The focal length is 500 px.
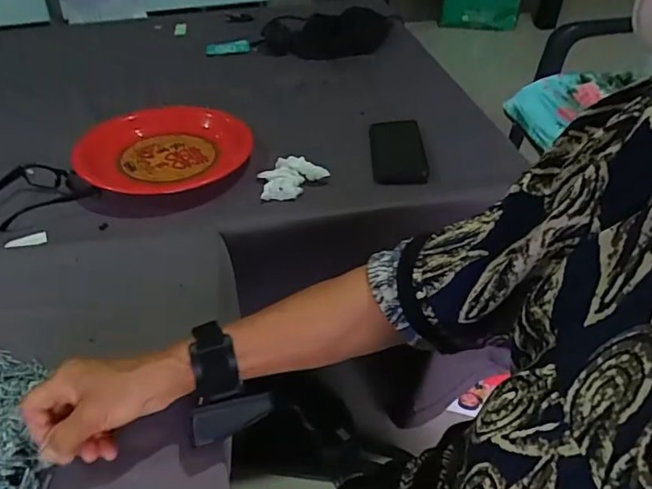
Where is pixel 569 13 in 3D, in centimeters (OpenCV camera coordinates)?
(86.9, -82.8, 183.3)

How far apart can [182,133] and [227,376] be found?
0.52m

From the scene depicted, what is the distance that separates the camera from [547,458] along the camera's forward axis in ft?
0.76

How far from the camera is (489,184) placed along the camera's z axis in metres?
0.69

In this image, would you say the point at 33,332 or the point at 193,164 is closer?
the point at 33,332

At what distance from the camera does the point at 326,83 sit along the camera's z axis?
2.919 ft

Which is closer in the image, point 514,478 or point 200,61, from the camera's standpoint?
point 514,478

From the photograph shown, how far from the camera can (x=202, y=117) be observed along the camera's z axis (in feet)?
2.70

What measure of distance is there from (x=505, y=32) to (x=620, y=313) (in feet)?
5.40

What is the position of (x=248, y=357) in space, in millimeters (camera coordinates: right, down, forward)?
(-63, 92, 401)

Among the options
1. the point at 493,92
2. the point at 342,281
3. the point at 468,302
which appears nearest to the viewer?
the point at 468,302

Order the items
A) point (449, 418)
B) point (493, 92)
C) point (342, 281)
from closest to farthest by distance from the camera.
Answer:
point (342, 281) < point (449, 418) < point (493, 92)

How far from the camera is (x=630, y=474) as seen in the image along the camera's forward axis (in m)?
0.19

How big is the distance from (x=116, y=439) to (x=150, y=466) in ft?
0.12

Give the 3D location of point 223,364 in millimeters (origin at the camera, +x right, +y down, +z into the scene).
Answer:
(-84, 97, 399)

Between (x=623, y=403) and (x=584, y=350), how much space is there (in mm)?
32

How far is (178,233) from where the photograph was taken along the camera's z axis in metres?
0.62

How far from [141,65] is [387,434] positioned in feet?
3.24

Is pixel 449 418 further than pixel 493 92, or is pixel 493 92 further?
pixel 493 92

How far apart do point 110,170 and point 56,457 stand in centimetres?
48.0

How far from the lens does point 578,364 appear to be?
23.4cm

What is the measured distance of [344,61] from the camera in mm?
946

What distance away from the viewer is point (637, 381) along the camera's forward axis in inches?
7.98
